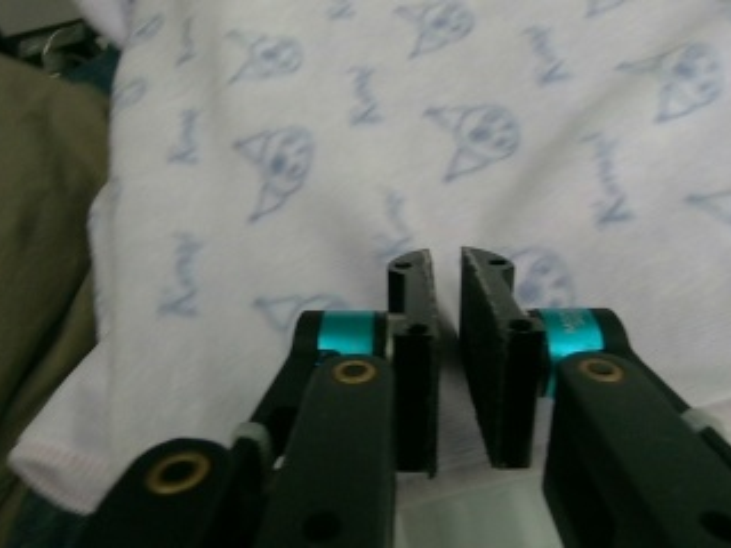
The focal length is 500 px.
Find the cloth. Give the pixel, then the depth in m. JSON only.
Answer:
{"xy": [551, 113], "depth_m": 0.141}

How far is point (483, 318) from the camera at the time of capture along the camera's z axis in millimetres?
86

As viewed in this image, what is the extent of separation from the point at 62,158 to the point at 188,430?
0.694 ft

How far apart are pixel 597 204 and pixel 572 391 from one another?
2.95 inches

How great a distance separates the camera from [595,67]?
14.7cm

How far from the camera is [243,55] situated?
0.590 feet

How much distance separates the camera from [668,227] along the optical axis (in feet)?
0.382

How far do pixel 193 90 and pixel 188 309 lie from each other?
85 millimetres

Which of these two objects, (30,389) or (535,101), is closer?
(535,101)

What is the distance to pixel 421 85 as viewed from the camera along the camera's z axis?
0.513 ft

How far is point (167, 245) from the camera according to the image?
0.144 metres

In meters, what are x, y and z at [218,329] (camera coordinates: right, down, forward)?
(-0.038, 0.015, 0.131)

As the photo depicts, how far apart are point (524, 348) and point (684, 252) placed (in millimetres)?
66

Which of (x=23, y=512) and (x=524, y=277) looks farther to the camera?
(x=23, y=512)

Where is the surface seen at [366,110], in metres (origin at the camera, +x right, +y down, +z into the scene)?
(0.001, -0.051, 0.155)

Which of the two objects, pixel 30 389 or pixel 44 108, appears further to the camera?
pixel 44 108

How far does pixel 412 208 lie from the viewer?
5.29 inches

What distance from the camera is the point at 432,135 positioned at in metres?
0.145
